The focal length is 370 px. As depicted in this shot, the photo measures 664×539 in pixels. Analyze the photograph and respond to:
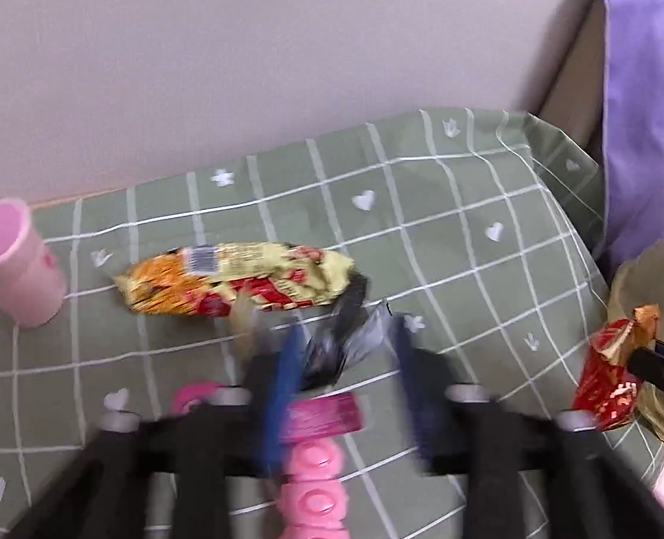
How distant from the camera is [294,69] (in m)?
0.227

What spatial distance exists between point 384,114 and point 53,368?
310 mm

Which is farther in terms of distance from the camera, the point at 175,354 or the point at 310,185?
the point at 310,185

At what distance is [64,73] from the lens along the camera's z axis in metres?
0.158

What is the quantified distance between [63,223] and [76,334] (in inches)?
3.50

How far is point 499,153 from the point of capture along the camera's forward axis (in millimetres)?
292

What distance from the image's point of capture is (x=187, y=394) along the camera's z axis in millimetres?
174

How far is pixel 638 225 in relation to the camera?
31.7 centimetres

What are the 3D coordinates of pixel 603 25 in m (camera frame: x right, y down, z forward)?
(0.260, -0.228, 0.217)

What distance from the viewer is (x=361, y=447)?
0.623 feet

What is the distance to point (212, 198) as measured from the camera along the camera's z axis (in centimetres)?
25.2

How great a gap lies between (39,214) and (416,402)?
0.282m

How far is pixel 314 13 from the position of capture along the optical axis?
19.5 cm

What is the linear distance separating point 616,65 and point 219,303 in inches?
16.13

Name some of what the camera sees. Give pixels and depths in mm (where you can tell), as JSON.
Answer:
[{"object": "yellow wrapper", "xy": [240, 281], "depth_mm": 207}, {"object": "wall", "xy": [241, 10], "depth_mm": 177}, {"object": "grey wrapper", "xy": [348, 337]}, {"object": "green checked cloth", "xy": [442, 218], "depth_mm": 266}]

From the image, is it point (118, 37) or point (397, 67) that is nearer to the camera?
point (118, 37)

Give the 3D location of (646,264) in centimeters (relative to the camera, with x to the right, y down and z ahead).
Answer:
(29.9, 0.2, 25.4)

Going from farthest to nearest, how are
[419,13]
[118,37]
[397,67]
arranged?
1. [397,67]
2. [419,13]
3. [118,37]
